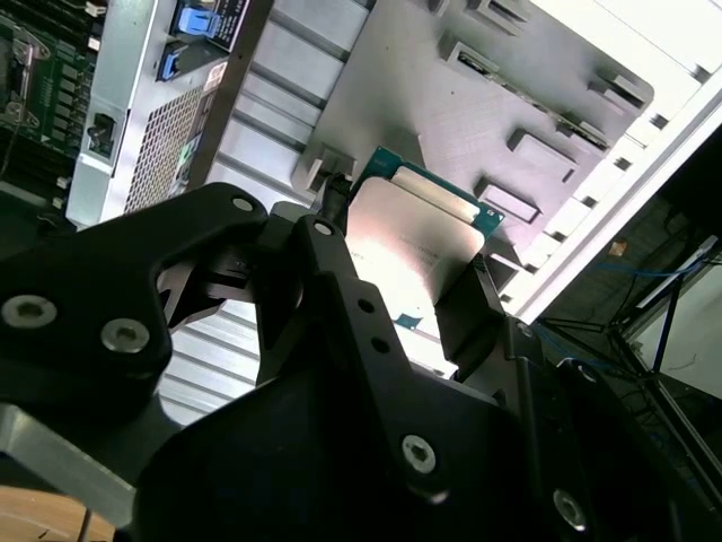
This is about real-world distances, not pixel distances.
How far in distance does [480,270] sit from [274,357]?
3.14 inches

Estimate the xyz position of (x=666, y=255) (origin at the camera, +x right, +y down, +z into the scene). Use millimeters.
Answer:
(939, -39, 1355)

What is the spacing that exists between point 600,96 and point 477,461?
1.140ft

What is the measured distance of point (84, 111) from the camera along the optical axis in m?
0.335

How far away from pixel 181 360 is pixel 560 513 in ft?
1.627

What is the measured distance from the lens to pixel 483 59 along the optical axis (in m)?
0.307

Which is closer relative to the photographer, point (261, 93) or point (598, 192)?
point (261, 93)

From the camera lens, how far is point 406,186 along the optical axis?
0.151 meters

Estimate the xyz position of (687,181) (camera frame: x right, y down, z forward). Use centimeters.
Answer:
(86.5, -23.1, 116.6)

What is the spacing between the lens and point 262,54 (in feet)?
1.091

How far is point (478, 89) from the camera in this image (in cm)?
33.7

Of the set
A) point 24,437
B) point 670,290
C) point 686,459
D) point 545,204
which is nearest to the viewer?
point 24,437

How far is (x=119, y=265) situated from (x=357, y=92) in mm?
300

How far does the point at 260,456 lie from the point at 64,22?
1.197 feet

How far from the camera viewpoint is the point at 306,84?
13.51 inches

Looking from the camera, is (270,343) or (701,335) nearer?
(270,343)

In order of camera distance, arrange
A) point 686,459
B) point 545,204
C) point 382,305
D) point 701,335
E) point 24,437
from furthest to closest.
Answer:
point 701,335 → point 686,459 → point 545,204 → point 382,305 → point 24,437

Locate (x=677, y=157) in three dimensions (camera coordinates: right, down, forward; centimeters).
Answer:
(26.5, -9.3, 36.8)

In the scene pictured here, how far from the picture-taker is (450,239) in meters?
0.154

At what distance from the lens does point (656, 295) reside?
3.862ft

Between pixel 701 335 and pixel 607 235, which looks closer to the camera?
pixel 607 235

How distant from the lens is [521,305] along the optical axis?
0.451 metres

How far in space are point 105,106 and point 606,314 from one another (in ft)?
5.270
